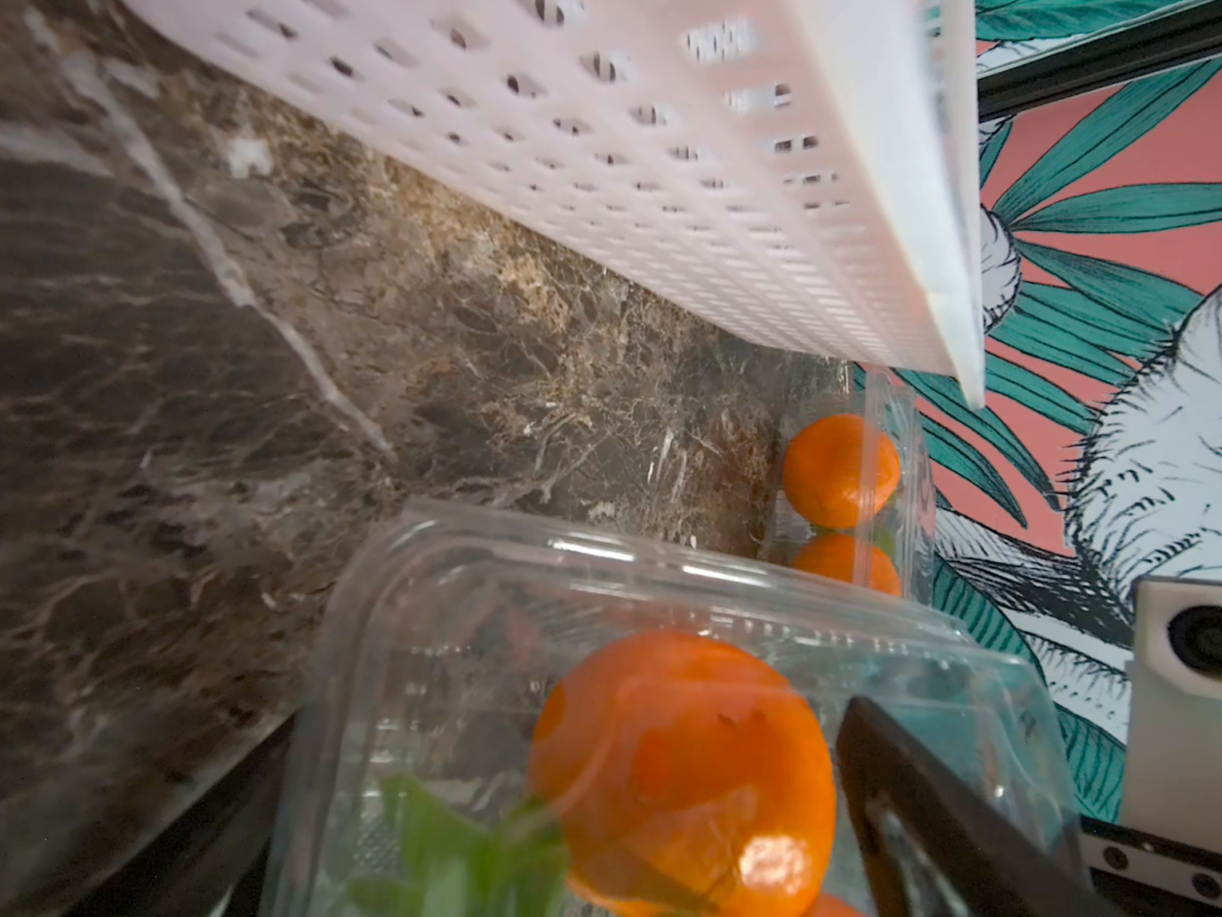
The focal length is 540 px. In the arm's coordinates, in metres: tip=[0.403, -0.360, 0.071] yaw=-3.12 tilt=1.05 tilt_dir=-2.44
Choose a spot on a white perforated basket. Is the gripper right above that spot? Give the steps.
White perforated basket: pixel (719, 119)
Where the gripper would land: (406, 669)
Gap right in the picture ≈ -0.013 m (measured parallel to the ground, though from here the point appears right of the landing spot)
Gap up in the picture ≈ 0.086 m
Picture right, in the arm's axes = (cos(yaw), sin(yaw)) = (cos(-3.12), sin(-3.12)) = (-1.000, -0.022)
Picture up, in the arm's axes = (-sin(yaw), cos(yaw)) = (0.022, -1.000)
Move = gap right × picture right + gap up × picture up = -0.013 × (-1.000, -0.022) + 0.086 × (0.022, -1.000) = (0.015, -0.086) m
Goal = tip + move = (0.403, -0.360) + (0.015, -0.086) = (0.418, -0.446) m
Distance to move = √(0.015² + (-0.086)²) = 0.087 m
Lined up (within 0.02 m)? 0.087 ≥ 0.02, so no
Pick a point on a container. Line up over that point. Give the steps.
Container: pixel (879, 399)
Where the gripper would land: (406, 669)
Gap right in the picture ≈ 0.266 m
Gap up in the picture ≈ 0.084 m
Picture right, in the arm's axes = (cos(yaw), sin(yaw)) = (cos(-3.12), sin(-3.12)) = (-1.000, -0.022)
Picture up, in the arm's axes = (-sin(yaw), cos(yaw)) = (0.022, -1.000)
Move = gap right × picture right + gap up × picture up = 0.266 × (-1.000, -0.022) + 0.084 × (0.022, -1.000) = (-0.264, -0.090) m
Goal = tip + move = (0.403, -0.360) + (-0.264, -0.090) = (0.139, -0.450) m
Distance to move = √((-0.264)² + (-0.090)²) = 0.279 m
Lined up already (within 0.02 m)? 0.279 ≥ 0.02, so no
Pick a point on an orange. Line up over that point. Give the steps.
Orange: pixel (821, 475)
Where the gripper would land: (406, 669)
Gap right in the picture ≈ 0.249 m
Gap up in the picture ≈ 0.044 m
Picture right, in the arm's axes = (cos(yaw), sin(yaw)) = (cos(-3.12), sin(-3.12)) = (-1.000, -0.022)
Picture up, in the arm's axes = (-sin(yaw), cos(yaw)) = (0.022, -1.000)
Move = gap right × picture right + gap up × picture up = 0.249 × (-1.000, -0.022) + 0.044 × (0.022, -1.000) = (-0.248, -0.049) m
Goal = tip + move = (0.403, -0.360) + (-0.248, -0.049) = (0.155, -0.409) m
Distance to move = √((-0.248)² + (-0.049)²) = 0.253 m
Lined up already (within 0.02 m)? 0.253 ≥ 0.02, so no
